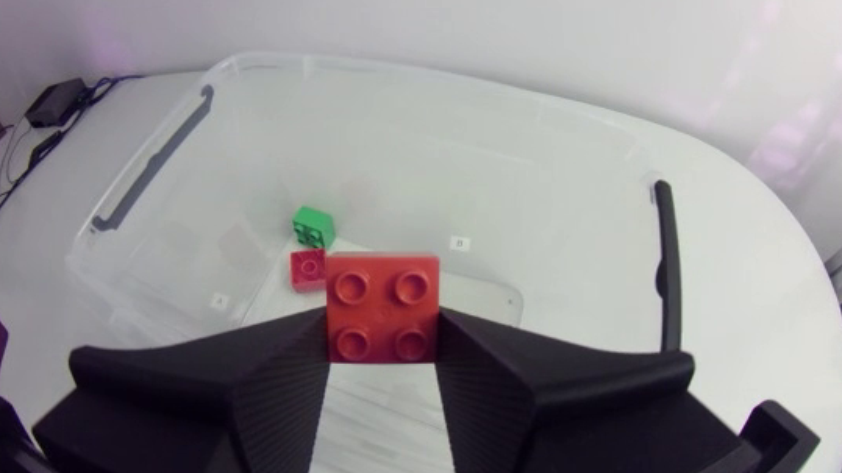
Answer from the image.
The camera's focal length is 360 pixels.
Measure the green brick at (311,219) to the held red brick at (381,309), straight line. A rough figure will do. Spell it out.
Nine inches.
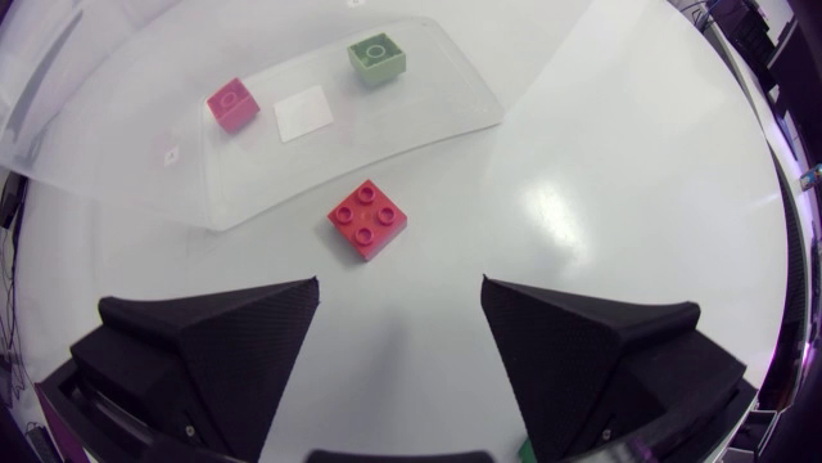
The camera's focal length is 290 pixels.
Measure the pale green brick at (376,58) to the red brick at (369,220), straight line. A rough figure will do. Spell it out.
Five inches.
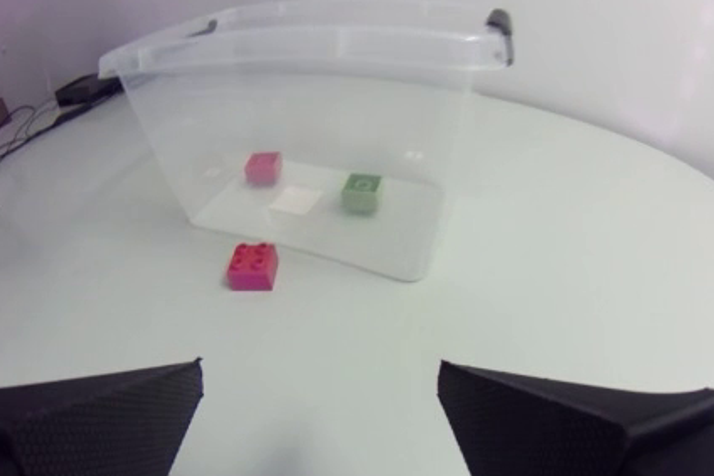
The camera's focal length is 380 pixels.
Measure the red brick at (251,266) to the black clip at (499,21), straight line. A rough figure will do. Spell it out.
Nine inches.
